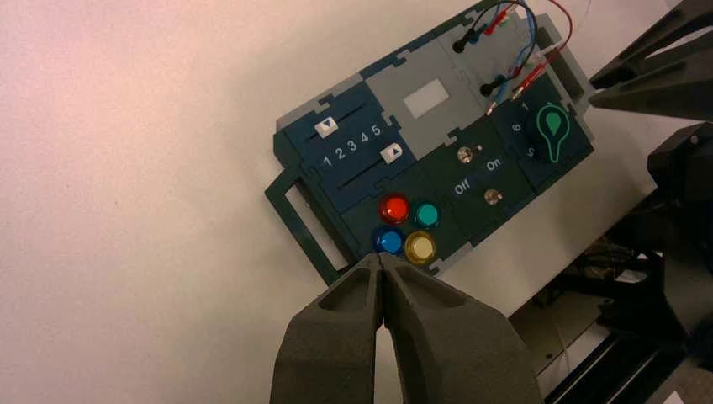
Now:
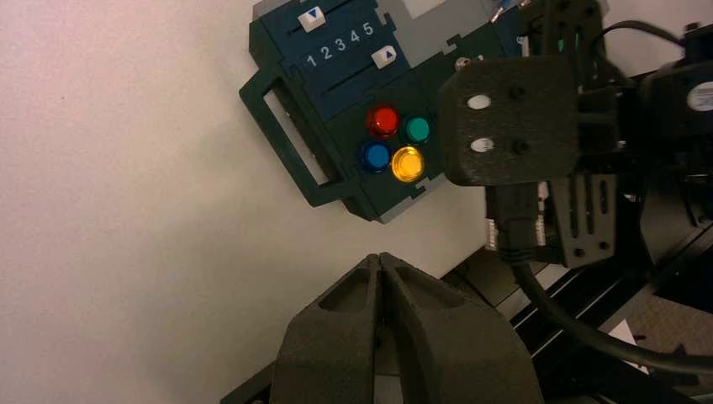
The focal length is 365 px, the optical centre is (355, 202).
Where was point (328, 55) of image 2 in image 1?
[341, 155]
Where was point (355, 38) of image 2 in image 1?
[365, 139]
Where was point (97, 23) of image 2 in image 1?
[148, 139]
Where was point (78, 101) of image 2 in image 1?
[127, 204]
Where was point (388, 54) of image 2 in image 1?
[394, 150]
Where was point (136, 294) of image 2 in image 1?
[166, 382]
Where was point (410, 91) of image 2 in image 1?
[417, 180]
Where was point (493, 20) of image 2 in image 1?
[488, 113]
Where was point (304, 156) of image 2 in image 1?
[324, 242]
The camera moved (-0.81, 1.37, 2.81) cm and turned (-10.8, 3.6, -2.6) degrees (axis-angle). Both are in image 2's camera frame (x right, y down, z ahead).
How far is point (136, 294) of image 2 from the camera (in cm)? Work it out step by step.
In image 1: (166, 382)
Lens distortion: small
Corrected for the turn = (166, 382) rotated by (10.8, -3.6, 2.6) degrees = (144, 299)
Parallax in x = 144 - 136 = 8 px, too small to triangulate
Depth by eye ~ 36.3 cm
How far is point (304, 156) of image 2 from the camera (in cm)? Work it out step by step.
In image 1: (324, 242)
Lens distortion: small
Corrected for the turn = (324, 242) rotated by (10.8, -3.6, 2.6) degrees = (301, 171)
Parallax in y = 171 - 156 = 15 px
Pixels from centre = 171 - 202 = -31 px
Depth = (focal length * move down - pixels from centre * move ahead) / parallax = (365 * 1.37 - (-31) * 2.81) / 15 = (500.05 - (-87.11)) / 15 = 587.16 / 15 = 39.1 cm
